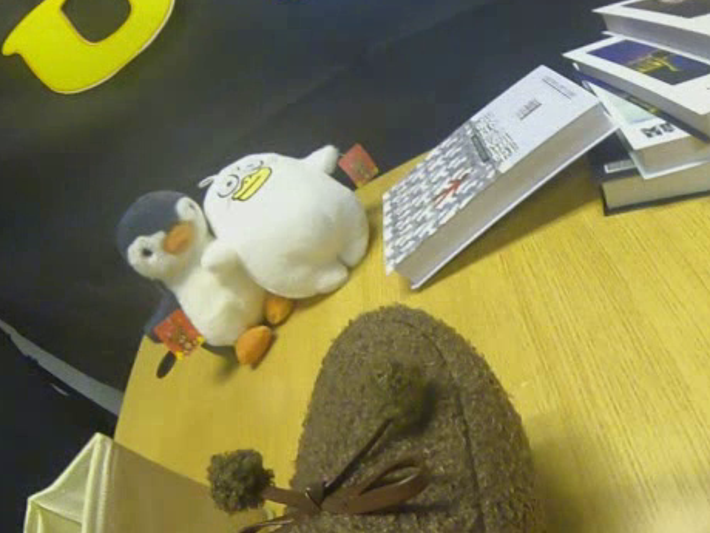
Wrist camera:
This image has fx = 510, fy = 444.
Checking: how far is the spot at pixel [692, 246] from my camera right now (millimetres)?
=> The depth is 317 millimetres.
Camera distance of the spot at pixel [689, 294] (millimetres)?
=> It's about 293 millimetres away.
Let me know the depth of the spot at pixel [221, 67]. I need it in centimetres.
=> Close to 73.5 centimetres.
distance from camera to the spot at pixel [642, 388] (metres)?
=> It's roughly 0.268 metres from the lens.
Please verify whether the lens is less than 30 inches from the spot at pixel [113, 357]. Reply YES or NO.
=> NO
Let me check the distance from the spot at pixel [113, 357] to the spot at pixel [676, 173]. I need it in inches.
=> Just about 44.4 inches.
